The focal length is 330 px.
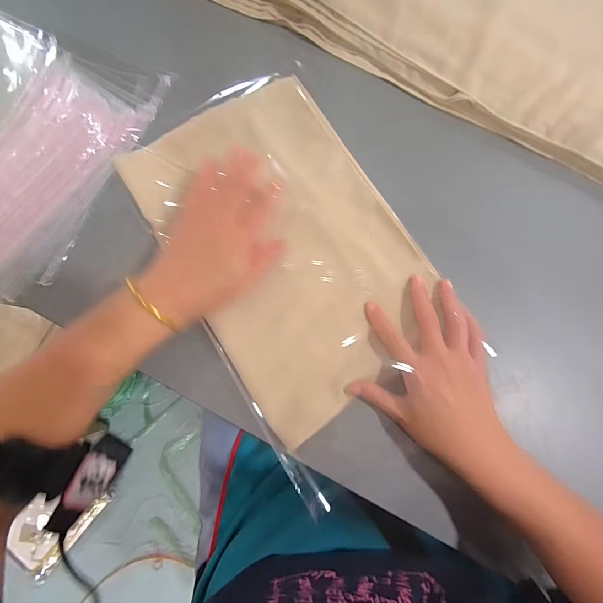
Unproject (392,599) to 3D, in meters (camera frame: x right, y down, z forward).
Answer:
(0.059, 0.192, 0.215)

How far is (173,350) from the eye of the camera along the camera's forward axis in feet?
1.14

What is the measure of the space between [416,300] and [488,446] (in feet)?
0.48

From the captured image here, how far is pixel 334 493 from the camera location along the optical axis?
33.5 centimetres

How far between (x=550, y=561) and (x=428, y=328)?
0.20 m

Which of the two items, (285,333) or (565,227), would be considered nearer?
(285,333)

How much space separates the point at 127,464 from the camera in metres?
0.95

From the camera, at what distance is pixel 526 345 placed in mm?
410

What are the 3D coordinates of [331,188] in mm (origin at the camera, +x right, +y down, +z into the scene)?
(33, -125, 371)

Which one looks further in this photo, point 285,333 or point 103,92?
point 103,92

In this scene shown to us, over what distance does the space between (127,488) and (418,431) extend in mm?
966

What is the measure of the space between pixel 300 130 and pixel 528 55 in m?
0.26

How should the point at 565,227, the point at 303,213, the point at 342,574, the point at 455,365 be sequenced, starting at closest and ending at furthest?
the point at 342,574
the point at 455,365
the point at 303,213
the point at 565,227

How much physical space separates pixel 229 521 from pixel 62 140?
48.4 centimetres

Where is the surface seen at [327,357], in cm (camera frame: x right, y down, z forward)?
(2.7, 5.8, 34.5)

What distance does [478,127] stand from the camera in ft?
1.27

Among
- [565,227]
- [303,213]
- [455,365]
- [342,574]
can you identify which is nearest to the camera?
[342,574]

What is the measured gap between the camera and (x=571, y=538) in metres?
0.25

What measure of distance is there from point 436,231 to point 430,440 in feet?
0.88

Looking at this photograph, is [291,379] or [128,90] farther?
[128,90]

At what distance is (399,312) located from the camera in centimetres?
35.8

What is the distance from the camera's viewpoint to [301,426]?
33.1 cm

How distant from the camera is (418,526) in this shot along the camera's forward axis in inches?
13.06
